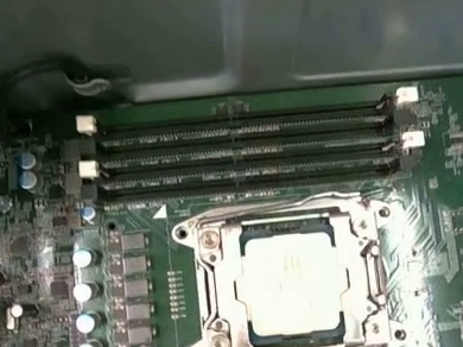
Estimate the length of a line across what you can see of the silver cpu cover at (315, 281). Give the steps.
Actual size: about 8.4 cm
Endpoints: (198, 292), (385, 275)
Apparent size = sqrt((385 - 198)^2 + (292 - 275)^2) = 188 px
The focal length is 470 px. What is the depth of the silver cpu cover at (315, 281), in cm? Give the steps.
Distance from the camera = focal length * actual size / apparent size = 470 * 8.4 / 188 = 21.0 cm
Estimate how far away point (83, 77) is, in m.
0.200
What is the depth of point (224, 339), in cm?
20.6
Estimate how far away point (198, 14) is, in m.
0.162
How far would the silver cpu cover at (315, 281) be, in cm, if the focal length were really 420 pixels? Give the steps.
Distance from the camera = focal length * actual size / apparent size = 420 * 8.4 / 188 = 18.8 cm
